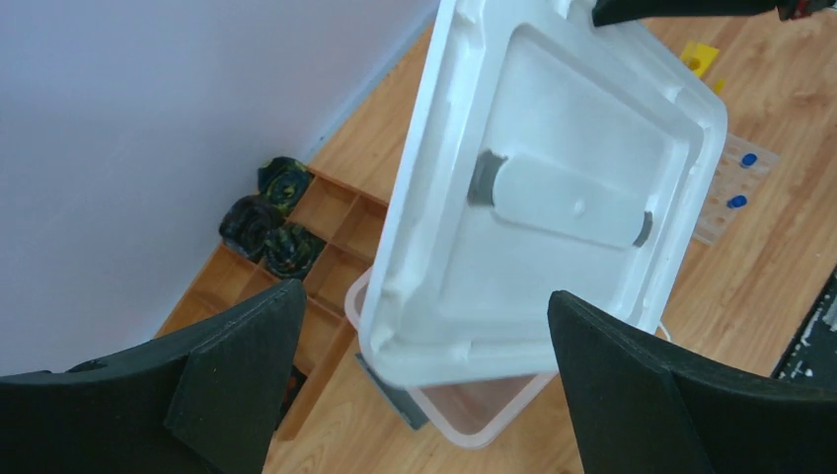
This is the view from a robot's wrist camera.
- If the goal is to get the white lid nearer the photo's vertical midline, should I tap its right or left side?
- right
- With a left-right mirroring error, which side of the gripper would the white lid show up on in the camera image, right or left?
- left
